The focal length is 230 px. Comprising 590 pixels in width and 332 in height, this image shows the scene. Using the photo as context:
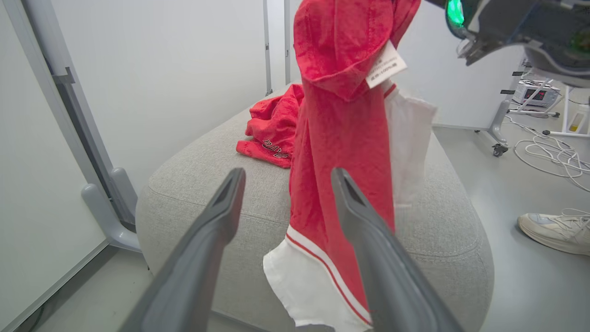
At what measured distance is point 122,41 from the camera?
553 mm

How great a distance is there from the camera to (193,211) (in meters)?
0.33

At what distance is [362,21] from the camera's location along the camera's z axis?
150mm

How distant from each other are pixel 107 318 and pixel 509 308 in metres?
0.92

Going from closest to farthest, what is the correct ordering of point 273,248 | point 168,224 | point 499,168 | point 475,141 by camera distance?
point 273,248 < point 168,224 < point 499,168 < point 475,141

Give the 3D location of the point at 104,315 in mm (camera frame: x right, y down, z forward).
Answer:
(-438, 361, 484)

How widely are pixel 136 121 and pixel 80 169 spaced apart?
0.19 m

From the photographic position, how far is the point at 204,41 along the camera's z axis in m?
0.84

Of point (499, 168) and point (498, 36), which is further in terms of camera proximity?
point (499, 168)

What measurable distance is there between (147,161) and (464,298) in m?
0.79

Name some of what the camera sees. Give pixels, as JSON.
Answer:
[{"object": "white hem", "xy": [303, 285]}]

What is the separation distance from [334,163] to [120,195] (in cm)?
67.0

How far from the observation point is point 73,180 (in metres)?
0.49

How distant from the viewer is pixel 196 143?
477mm

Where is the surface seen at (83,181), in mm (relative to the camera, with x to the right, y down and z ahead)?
(-504, 55, 514)

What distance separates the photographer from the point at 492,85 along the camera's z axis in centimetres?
111.0

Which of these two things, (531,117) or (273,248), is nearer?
(273,248)

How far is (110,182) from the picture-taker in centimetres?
57.9
